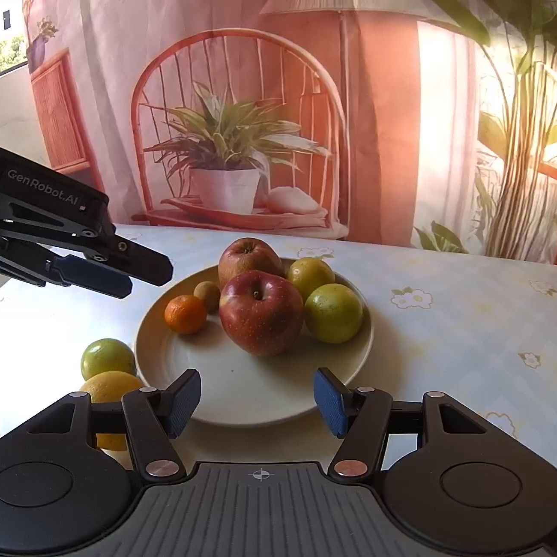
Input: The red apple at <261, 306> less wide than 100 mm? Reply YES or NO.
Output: YES
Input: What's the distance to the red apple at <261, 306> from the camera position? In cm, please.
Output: 21.8 cm
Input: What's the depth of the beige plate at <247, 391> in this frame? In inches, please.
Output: 9.0 in
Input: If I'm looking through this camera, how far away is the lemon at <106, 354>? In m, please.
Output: 0.221 m
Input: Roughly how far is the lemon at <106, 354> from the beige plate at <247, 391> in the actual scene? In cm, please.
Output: 11.0 cm
